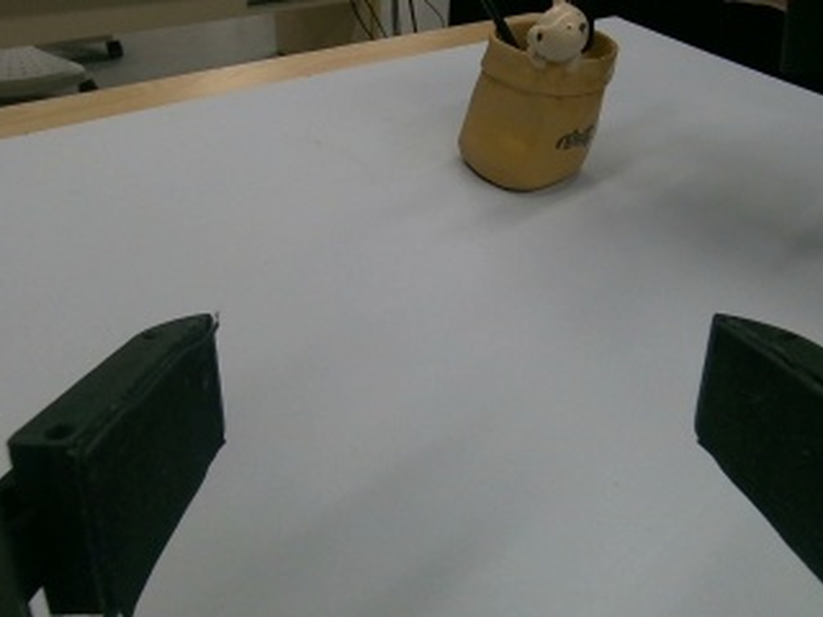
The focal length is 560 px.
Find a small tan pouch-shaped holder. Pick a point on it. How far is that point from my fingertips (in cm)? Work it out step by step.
Where the fingertips would meet: pixel (449, 345), depth ~ 11.4 cm
Small tan pouch-shaped holder: pixel (536, 106), depth ~ 30.3 cm
Forward = object depth - fingertip depth = 30.3 - 11.4 = 18.9 cm
Right of the fingertips ~ 6.4 cm
Down from the fingertips ~ -11.7 cm
Total distance = sqrt(forward**2 + right**2 + down**2) = sqrt(18.9**2 + 6.4**2 + (-11.7)**2) = 23.1 cm
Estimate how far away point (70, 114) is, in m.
0.408
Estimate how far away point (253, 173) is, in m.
0.333
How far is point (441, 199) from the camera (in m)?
0.327
